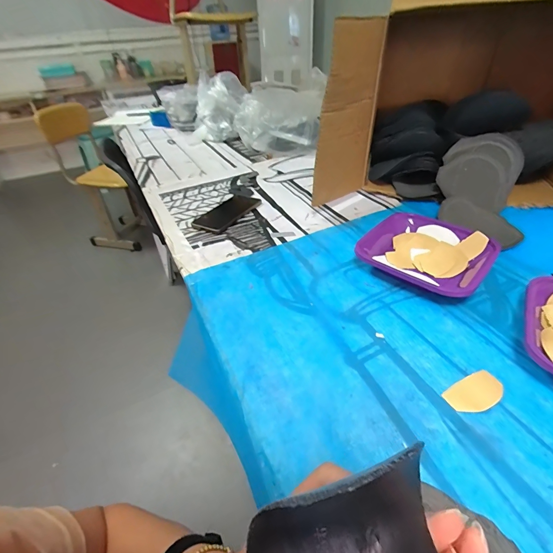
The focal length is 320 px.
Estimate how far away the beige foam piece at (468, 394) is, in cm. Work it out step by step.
Edge pixels: (452, 408), (497, 379)
Real size across the line of sight: about 5.9 cm
Size in pixels = sqrt((497 - 452)^2 + (408 - 379)^2) = 54 px
Depth = focal length * real size / size in pixels = 320 * 5.9 / 54 = 35.0 cm
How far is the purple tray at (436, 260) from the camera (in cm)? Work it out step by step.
Edge pixels: (369, 230), (488, 273)
Real size across the line of sight: about 20.8 cm
Size in pixels = sqrt((488 - 369)^2 + (273 - 230)^2) = 127 px
Depth = focal length * real size / size in pixels = 320 * 20.8 / 127 = 52.4 cm
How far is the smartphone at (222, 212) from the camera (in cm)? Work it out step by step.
Edge pixels: (200, 230), (253, 197)
Real size across the line of sight: about 13.5 cm
Size in pixels = sqrt((253 - 200)^2 + (230 - 197)^2) = 62 px
Depth = focal length * real size / size in pixels = 320 * 13.5 / 62 = 69.7 cm
